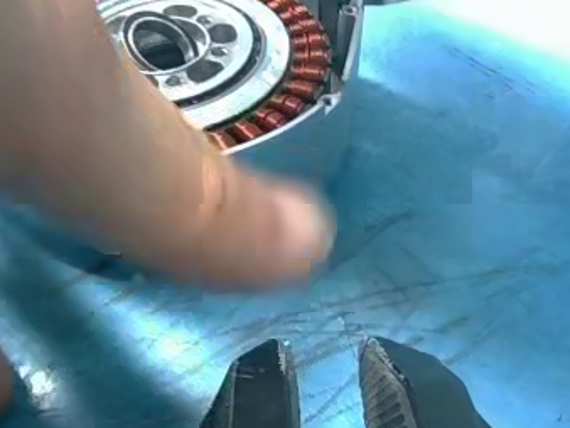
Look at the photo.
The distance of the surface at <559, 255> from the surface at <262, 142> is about 7cm.
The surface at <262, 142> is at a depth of 14cm.
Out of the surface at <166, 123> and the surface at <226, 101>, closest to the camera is the surface at <166, 123>.
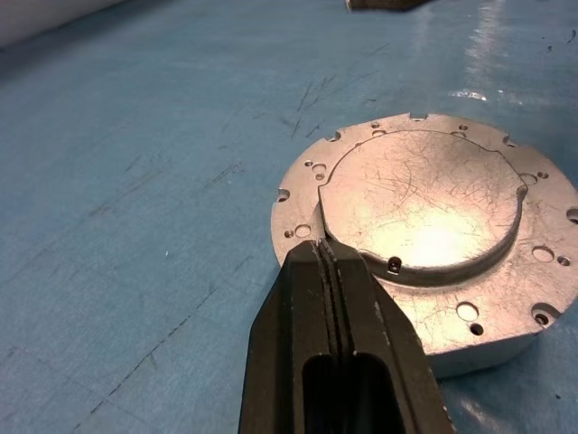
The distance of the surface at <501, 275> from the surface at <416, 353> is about 5cm.
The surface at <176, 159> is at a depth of 19cm.
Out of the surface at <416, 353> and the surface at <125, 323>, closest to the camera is the surface at <416, 353>.
